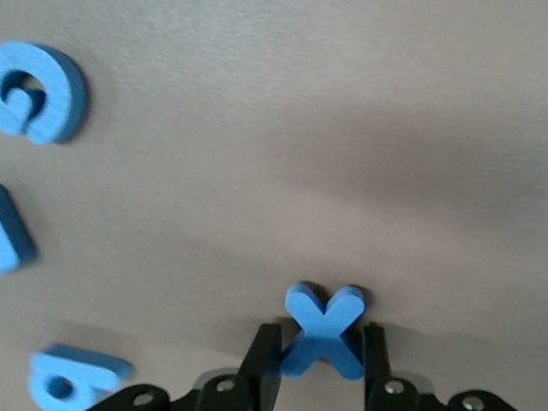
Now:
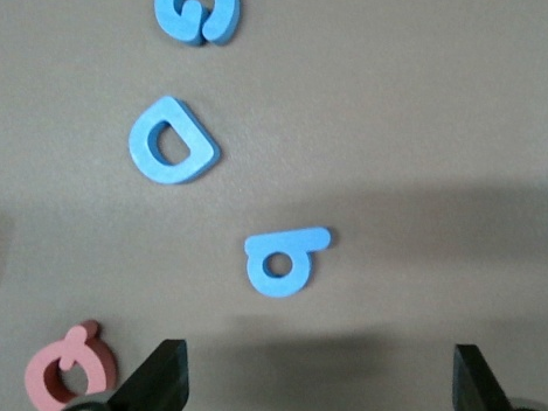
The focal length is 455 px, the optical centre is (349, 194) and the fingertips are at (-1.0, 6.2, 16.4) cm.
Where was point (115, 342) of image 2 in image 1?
out of view
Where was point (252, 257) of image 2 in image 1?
[37, 374]
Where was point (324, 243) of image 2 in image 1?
[109, 383]
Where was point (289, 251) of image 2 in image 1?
[74, 380]
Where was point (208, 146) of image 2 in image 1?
[10, 250]
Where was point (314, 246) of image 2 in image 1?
[99, 384]
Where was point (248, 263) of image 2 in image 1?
[32, 378]
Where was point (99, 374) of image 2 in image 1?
out of view
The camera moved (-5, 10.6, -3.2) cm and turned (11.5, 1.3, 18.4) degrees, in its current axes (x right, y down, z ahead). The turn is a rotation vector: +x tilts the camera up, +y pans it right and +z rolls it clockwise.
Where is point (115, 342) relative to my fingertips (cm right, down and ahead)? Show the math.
Match in image 1: out of view, so can't triangulate
Estimated depth ~ 18.4 cm
Right of the camera ~ -9.6 cm
Down from the camera ~ 6.1 cm
Offset = (right, down, depth) - fingertips = (-9.6, 6.1, 18.4) - (-1.0, 6.2, 16.4) = (-8.6, -0.1, 2.0) cm
Would the fingertips close on that exact spot? no
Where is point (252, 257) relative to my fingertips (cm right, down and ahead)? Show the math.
Match in image 1: (37, 374)
Lens distortion: small
Corrected for the turn = (37, 374) rotated by (-11.5, -1.3, -18.4) degrees = (78, 604)
Shift in y = 604 - 257 = 347 px
Pixels from centre = 604 - 194 = 410 px
Depth = (focal length * move down - pixels from centre * move ahead) / shift = (455 * 10.6 - 410 * (-3.2)) / 347 = (4823 - (-1312)) / 347 = 6135 / 347 = 17.7 cm
Right of the camera = (x - centre x) * depth / focal length = (252 - 349) * 17.7 / 455 = -3.8 cm
Down from the camera = (y - centre y) * depth / focal length = (257 - 194) * 17.7 / 455 = 2.5 cm
Offset = (right, down, depth) - fingertips = (-3.8, 2.5, 17.7) - (-1.0, 6.2, 16.4) = (-2.8, -3.7, 1.3) cm
Would the fingertips close on that exact spot? no
